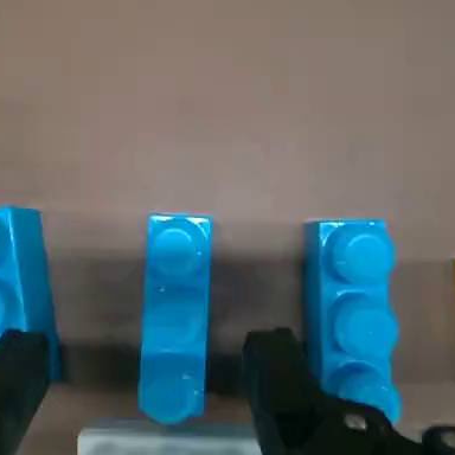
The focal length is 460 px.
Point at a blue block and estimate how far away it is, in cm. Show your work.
Position in the image: (179, 239)
Edge pixels: (170, 423), (180, 216)
Size in pixels = √((180 − 170)² + (423 − 216)²) = 207 px
True size ≈ 9.2 cm
Distance = focal length × true size ÷ size in pixels = 460 × 9.2 ÷ 207 = 20.4 cm
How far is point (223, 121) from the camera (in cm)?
26.3
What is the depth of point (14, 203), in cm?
26.8
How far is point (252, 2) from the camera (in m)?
0.268
